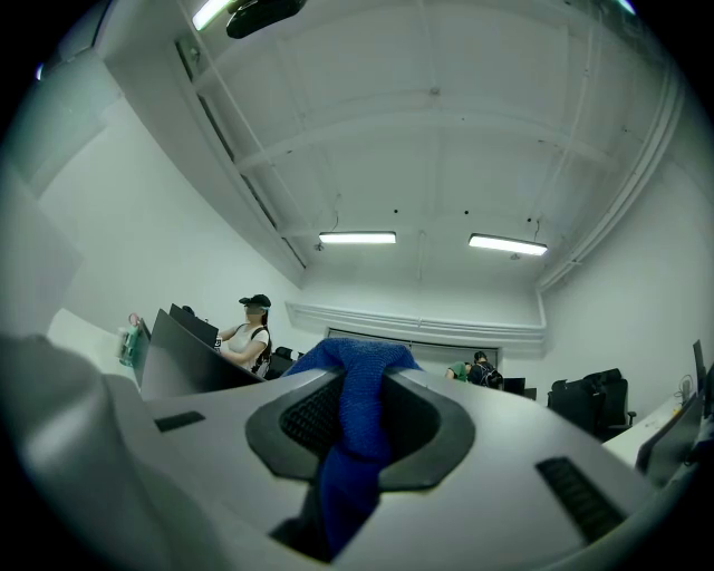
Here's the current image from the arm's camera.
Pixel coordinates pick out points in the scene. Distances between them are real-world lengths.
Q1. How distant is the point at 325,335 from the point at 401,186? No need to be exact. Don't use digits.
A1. three hundred six centimetres

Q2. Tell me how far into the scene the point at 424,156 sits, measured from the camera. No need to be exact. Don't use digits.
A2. one hundred sixty-nine centimetres

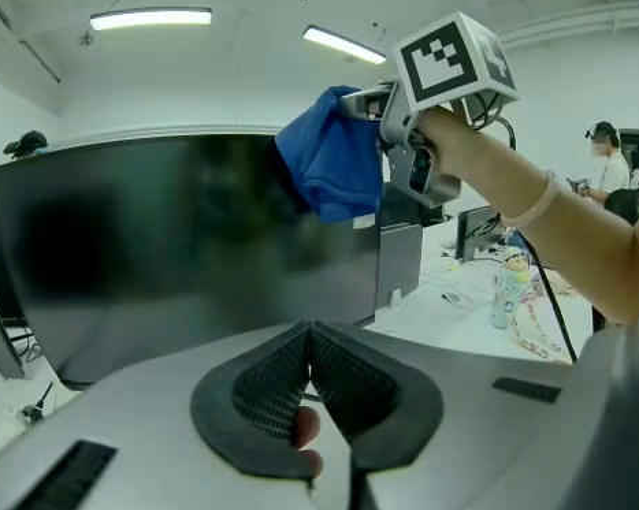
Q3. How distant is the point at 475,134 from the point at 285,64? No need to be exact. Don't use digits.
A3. three hundred sixty-nine centimetres

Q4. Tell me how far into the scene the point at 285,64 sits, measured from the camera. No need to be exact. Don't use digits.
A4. two hundred thirty-nine centimetres

